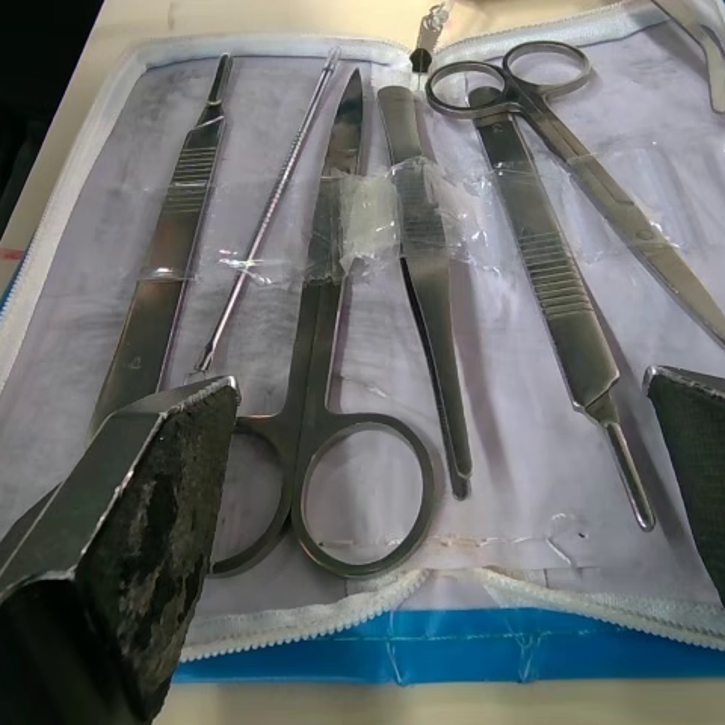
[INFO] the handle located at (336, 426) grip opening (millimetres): 23
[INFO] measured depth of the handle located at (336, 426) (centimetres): 10.0
